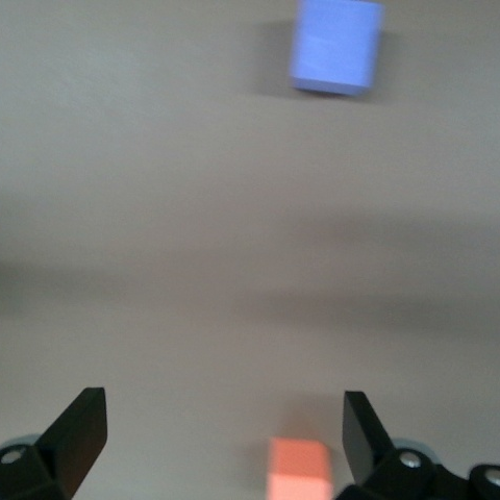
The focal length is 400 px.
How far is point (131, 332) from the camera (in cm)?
45.5
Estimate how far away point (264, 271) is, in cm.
42.5
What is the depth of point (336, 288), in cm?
42.4
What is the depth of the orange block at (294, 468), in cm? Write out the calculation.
Real span ≈ 7.0 cm
Edges: (268, 468), (330, 468)
Span in pixels = 330 - 268 = 62 px
Distance = focal length × real span / span in pixels = 400 × 7.0 / 62 = 45.2 cm
